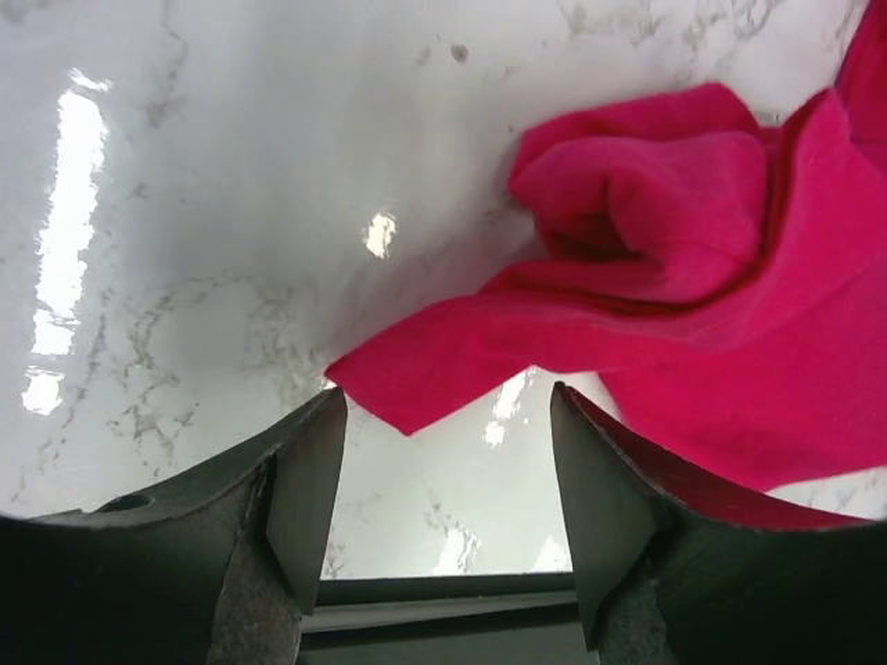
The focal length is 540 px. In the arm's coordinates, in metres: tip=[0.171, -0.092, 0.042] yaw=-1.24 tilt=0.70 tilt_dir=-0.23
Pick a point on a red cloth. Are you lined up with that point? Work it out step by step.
Red cloth: pixel (713, 277)
Where the gripper would land if lowered vertically: (415, 374)
Offset right in the picture ≈ 0.074 m
Offset up in the picture ≈ 0.032 m
Picture right, in the arm's axes = (cos(yaw), sin(yaw)) = (cos(-1.24), sin(-1.24)) = (0.325, -0.946)
Picture up, in the arm's axes = (-sin(yaw), cos(yaw)) = (0.946, 0.325)
Move = offset right · picture right + offset up · picture up = 0.074 · (0.325, -0.946) + 0.032 · (0.946, 0.325) = (0.054, -0.060) m
Target = tip + move = (0.171, -0.092) + (0.054, -0.060) = (0.225, -0.152) m
Distance to move = √(0.054² + (-0.060)²) = 0.081 m
Lined up (within 0.02 m)? 0.081 ≥ 0.02, so no
